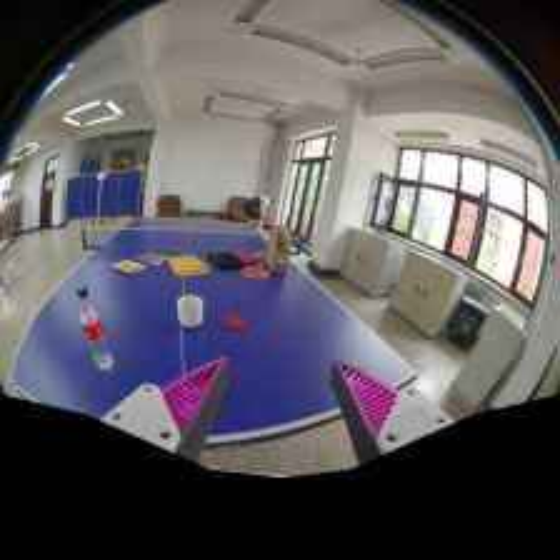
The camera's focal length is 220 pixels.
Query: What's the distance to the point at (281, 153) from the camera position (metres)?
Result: 6.18
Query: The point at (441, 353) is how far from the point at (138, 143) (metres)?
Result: 10.39
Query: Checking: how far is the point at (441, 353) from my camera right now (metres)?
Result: 2.03
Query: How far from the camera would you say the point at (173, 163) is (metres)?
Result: 5.32
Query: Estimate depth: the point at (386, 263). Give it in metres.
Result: 3.00
